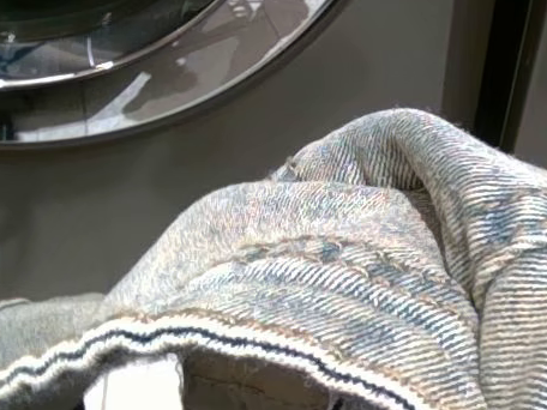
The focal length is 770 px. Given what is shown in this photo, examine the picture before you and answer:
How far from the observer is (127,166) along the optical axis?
0.64m

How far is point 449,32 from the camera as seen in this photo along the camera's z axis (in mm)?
564

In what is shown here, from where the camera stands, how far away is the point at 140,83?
56.6 cm

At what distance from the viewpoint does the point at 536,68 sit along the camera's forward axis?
0.60 metres

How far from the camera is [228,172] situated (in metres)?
0.66

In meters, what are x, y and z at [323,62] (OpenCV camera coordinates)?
(0.037, -0.102, 0.573)

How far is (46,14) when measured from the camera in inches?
21.03

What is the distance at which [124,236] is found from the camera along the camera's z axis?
0.71 meters

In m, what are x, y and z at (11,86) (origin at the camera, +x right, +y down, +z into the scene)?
(-0.169, -0.077, 0.556)

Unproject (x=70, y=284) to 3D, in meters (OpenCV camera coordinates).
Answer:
(-0.184, 0.075, 0.762)

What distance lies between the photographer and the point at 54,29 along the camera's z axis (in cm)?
54.0

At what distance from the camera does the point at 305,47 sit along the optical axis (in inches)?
21.89
